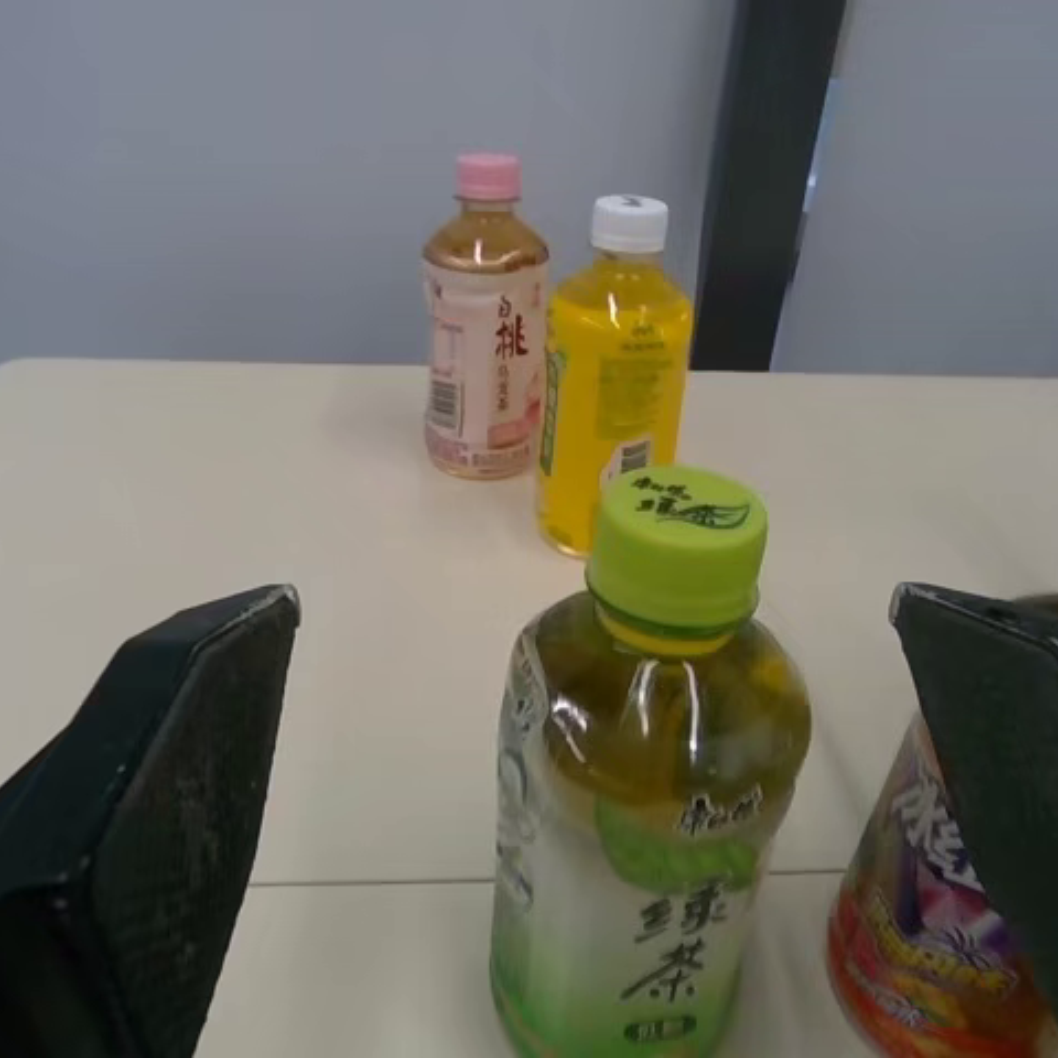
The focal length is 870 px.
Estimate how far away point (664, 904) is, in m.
0.168
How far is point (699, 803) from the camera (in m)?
0.151
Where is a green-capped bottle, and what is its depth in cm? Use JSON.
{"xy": [646, 770], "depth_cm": 15.1}
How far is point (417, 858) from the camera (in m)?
0.265
